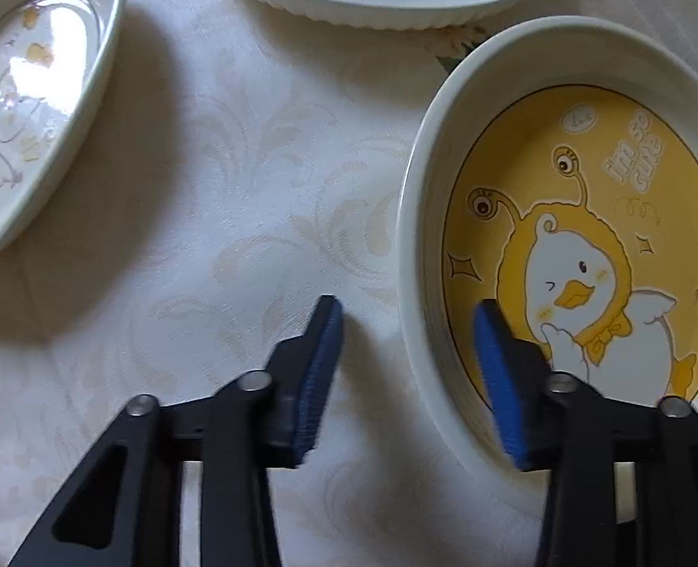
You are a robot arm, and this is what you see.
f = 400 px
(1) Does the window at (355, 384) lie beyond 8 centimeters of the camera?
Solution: I can't spot any window.
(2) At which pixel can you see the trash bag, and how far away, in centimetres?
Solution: I can't spot any trash bag.
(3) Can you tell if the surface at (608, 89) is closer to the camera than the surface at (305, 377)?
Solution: No.
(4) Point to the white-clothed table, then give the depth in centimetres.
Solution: (216, 200), 13 centimeters
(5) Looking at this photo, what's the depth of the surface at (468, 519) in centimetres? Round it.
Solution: The distance from the camera to the surface at (468, 519) is 13 centimeters.
